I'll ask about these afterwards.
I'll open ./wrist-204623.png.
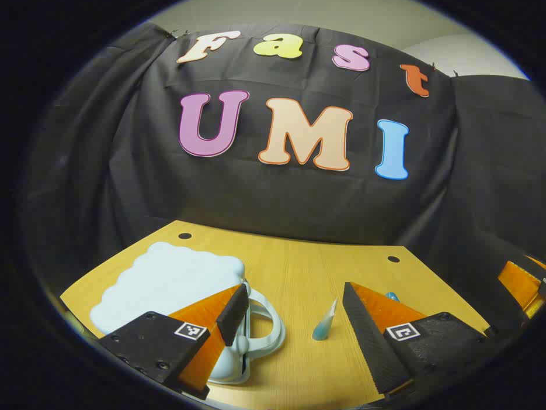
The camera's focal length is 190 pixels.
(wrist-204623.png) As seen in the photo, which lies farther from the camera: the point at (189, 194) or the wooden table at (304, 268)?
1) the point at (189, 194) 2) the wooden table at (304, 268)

1)

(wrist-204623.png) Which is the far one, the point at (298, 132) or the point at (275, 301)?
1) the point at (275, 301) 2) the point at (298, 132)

2)

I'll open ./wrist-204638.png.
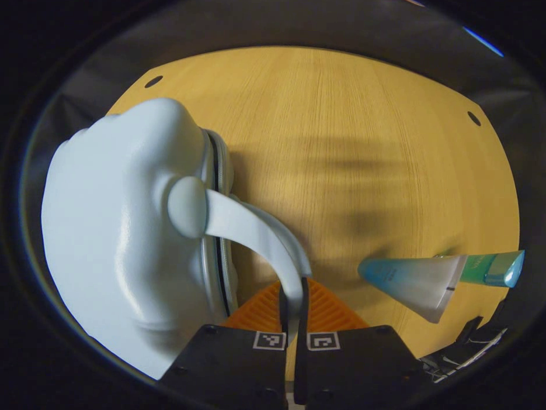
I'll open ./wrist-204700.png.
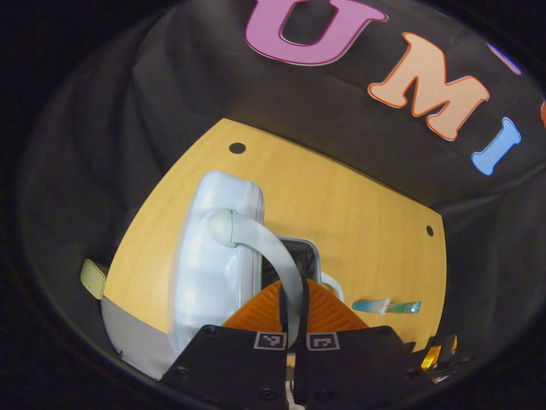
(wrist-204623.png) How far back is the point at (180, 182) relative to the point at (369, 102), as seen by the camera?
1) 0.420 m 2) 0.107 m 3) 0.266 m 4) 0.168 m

4)

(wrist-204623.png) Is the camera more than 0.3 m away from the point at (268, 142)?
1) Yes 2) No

1)

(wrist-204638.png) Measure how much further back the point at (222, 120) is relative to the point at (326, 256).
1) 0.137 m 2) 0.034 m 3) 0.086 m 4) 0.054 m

4)

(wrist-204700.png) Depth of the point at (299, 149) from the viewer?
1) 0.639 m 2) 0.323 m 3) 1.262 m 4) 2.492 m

1)

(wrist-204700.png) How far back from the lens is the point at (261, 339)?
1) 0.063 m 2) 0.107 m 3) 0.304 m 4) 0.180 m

1)

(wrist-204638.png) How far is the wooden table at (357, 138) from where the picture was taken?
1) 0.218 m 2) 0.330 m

1)

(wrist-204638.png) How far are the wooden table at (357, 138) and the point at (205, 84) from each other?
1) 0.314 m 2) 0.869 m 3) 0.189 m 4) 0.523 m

1)

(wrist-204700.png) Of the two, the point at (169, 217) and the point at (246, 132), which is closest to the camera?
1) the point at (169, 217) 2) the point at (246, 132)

1)

